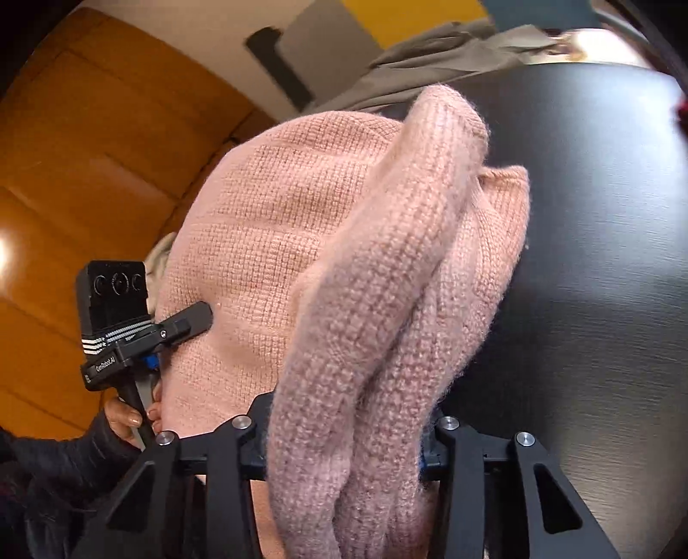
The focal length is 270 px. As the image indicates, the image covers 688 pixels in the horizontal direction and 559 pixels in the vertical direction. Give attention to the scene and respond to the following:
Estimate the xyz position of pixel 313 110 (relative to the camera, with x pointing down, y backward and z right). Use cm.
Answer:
(-71.2, -79.9, -10.7)

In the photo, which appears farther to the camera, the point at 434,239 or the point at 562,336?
the point at 562,336

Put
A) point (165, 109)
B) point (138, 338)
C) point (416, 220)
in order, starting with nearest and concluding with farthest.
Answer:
point (416, 220) → point (138, 338) → point (165, 109)

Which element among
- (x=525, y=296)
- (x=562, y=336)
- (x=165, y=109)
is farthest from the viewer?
(x=165, y=109)

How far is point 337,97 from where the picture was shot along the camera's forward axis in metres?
0.705

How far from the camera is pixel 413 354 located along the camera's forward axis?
0.068 metres

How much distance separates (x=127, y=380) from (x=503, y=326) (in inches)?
9.81

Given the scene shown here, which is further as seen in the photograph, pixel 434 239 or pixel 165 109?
pixel 165 109

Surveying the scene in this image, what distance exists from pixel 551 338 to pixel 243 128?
1499mm

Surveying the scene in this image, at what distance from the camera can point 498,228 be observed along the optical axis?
93mm

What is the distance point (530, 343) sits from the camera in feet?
0.326

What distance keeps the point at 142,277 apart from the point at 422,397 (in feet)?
0.813

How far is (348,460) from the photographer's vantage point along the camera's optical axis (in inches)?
2.64

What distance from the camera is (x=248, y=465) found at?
0.063 m

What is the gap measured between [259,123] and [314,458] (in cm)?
156.2

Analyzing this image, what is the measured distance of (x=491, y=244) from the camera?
0.090 metres

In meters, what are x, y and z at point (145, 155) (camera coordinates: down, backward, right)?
(-0.651, -0.797, -0.878)

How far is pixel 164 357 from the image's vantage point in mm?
159

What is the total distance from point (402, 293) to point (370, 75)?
2.862 feet

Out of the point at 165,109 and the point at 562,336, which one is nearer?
the point at 562,336

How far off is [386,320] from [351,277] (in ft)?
0.044

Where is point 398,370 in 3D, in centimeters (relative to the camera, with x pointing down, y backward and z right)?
(1.8, -6.8, 1.5)

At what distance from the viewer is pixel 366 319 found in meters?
0.062
